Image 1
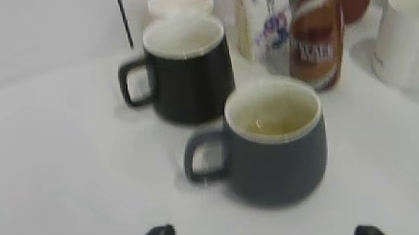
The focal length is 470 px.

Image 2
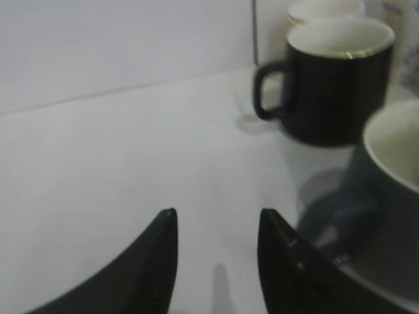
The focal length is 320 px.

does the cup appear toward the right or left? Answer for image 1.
Right
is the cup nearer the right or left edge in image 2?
Right
